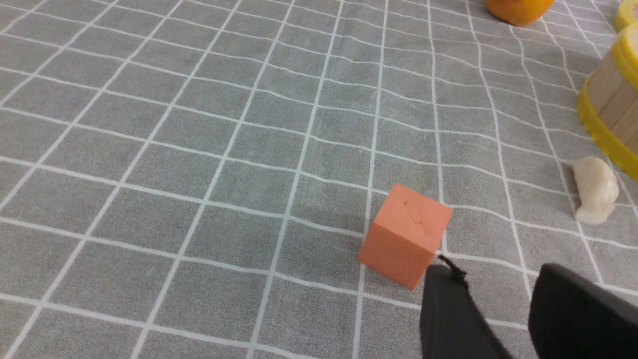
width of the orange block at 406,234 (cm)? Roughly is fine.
Just about 3cm.
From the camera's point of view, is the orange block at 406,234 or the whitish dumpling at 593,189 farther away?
I think the whitish dumpling.
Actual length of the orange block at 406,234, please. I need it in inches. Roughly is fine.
It measures roughly 2in.
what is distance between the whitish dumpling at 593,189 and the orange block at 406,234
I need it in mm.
~167mm
